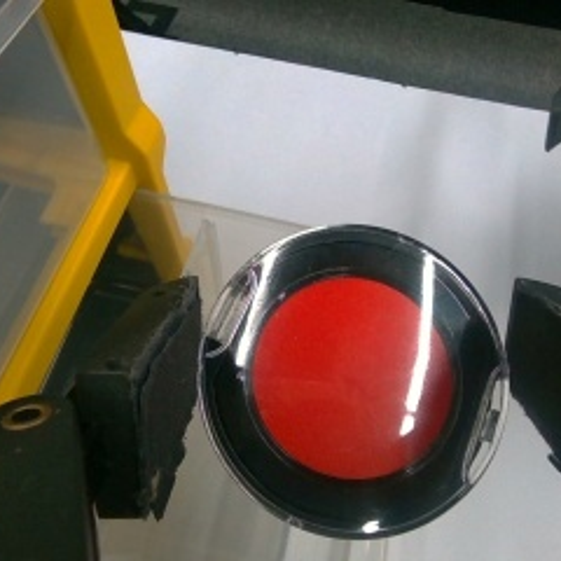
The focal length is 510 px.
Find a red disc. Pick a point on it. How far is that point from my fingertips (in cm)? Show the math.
Where the fingertips would meet: pixel (354, 314), depth ≈ 11.4 cm
Red disc: pixel (354, 379), depth ≈ 8.4 cm
Forward = object depth − fingertip depth = 8.4 − 11.4 = -3.0 cm
Right of the fingertips ≈ -0.2 cm
Down from the fingertips ≈ 0.9 cm
Distance = √(forward² + right² + down²) = √((-3.0)² + (-0.2)² + 0.9²) = 3.1 cm
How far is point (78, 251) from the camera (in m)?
0.157
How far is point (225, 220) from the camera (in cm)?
18.9
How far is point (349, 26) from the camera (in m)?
1.267
